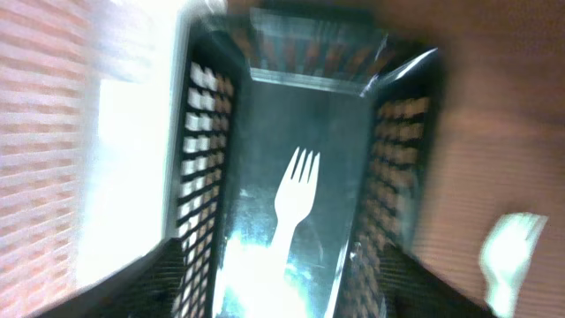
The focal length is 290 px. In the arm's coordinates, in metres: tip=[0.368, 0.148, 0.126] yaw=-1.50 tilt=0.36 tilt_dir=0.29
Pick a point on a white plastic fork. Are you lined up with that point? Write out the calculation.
White plastic fork: pixel (297, 188)
Spot straight below the gripper: (294, 190)
Offset right in the picture ≈ 0.002 m
Offset up in the picture ≈ 0.002 m
Picture right, in the arm's axes = (cos(yaw), sin(yaw)) = (cos(-1.50), sin(-1.50)) = (0.071, -0.997)
Picture up, in the arm's axes = (-sin(yaw), cos(yaw)) = (0.997, 0.071)
Move = offset right * picture right + offset up * picture up = 0.002 * (0.071, -0.997) + 0.002 * (0.997, 0.071) = (0.002, -0.002) m
Target = tip + move = (0.368, 0.148) + (0.002, -0.002) = (0.370, 0.146) m
Length of the move = sqrt(0.002^2 + (-0.002)^2) = 0.003 m
Lined up (within 0.02 m)? 0.003 < 0.02, so yes
